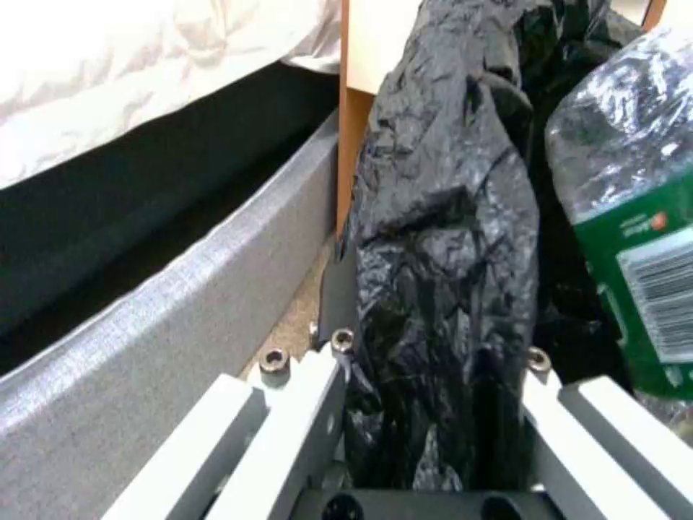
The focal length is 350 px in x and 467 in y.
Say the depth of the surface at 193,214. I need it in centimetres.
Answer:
Looks like 45.6 cm.
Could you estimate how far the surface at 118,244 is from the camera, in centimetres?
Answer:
About 38.8 cm from the camera.
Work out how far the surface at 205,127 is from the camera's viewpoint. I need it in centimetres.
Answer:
Its depth is about 43.5 cm.
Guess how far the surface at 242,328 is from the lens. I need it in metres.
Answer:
It's 0.519 m away.
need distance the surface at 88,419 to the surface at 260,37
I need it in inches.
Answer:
About 14.0 in.
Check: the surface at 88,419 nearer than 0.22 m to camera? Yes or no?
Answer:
No
